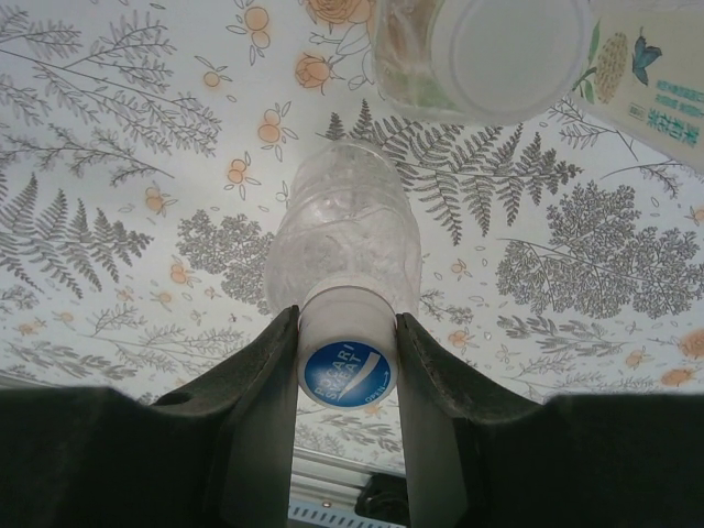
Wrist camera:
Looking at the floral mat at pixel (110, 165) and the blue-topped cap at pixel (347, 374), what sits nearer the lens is the blue-topped cap.
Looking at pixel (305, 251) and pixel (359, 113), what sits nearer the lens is pixel (305, 251).
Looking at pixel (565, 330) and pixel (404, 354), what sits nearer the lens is pixel (404, 354).
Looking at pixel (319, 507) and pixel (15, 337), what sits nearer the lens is pixel (15, 337).
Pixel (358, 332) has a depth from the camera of 12 cm.
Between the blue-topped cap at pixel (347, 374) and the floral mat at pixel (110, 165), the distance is 24 cm.
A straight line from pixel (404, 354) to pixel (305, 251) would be 6 cm long.
